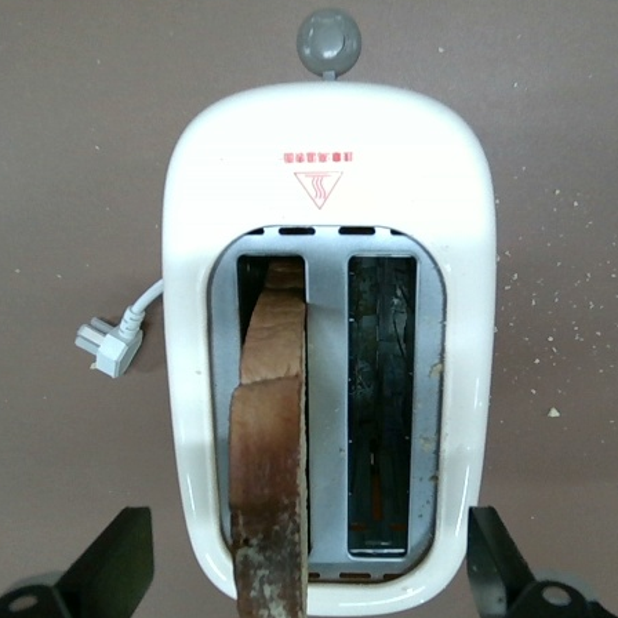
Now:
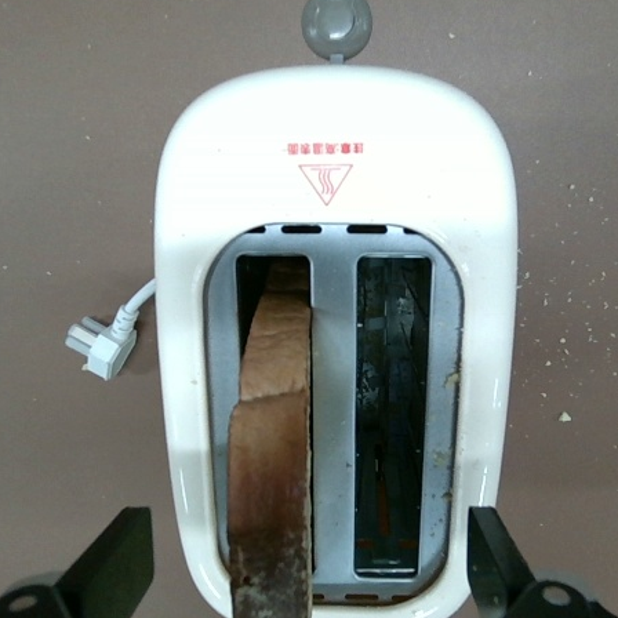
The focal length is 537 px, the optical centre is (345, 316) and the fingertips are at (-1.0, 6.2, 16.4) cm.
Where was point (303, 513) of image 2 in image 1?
[296, 481]
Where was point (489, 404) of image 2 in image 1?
[471, 393]
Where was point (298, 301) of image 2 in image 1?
[294, 297]
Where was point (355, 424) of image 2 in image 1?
[347, 412]
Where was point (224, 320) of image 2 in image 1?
[226, 315]
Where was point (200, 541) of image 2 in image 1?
[204, 524]
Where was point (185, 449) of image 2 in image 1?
[190, 440]
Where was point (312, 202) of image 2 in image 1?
[306, 206]
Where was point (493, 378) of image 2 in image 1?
[475, 368]
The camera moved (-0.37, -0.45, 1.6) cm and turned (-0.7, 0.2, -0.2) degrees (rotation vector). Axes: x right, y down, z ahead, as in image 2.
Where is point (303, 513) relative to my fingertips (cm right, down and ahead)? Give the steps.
Same point in image 1: (296, 481)
Lens distortion: small
Corrected for the turn = (296, 481) rotated by (0.7, -0.2, 0.2) degrees = (294, 474)
Disparity in y = 474 - 513 = -39 px
Pixels from centre = 474 - 316 = 158 px
Depth = (focal length · move down - pixels from centre · move ahead) / disparity = (537 · (-0.45) - 158 · 1.6) / (-39) = (-241.65 - 252.8) / (-39) = -494.45 / (-39) = 12.7 cm
Right of the camera = (x - centre x) · depth / focal length = (303 - 345) · 12.7 / 537 = -1.0 cm
Down from the camera = (y - centre y) · depth / focal length = (513 - 316) · 12.7 / 537 = 4.7 cm
From the fingertips = (right, down, depth) - fingertips = (-1.0, 4.7, 12.7) - (-1.0, 6.2, 16.4) = (0.0, -1.5, -3.7) cm
Would closing now pinch that exact spot? no
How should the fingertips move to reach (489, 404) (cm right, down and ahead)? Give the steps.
Same point in image 1: (471, 393)
Lens distortion: small
Corrected for the turn = (471, 393) rotated by (0.7, -0.2, 0.2) degrees = (469, 387)
Disparity in x = 469 - 489 = -20 px
Pixels from centre = 469 - 345 = 124 px
Depth = (focal length · move right - pixels from centre · move ahead) / disparity = (537 · (-0.37) - 124 · 1.6) / (-20) = (-198.69 - 198.4) / (-20) = -397.09 / (-20) = 19.9 cm
Right of the camera = (x - centre x) · depth / focal length = (489 - 345) · 19.9 / 537 = 5.3 cm
Down from the camera = (y - centre y) · depth / focal length = (404 - 316) · 19.9 / 537 = 3.3 cm
From the fingertips = (right, down, depth) - fingertips = (5.3, 3.3, 19.9) - (-1.0, 6.2, 16.4) = (6.3, -2.9, 3.5) cm
Would closing now pinch that exact spot? no
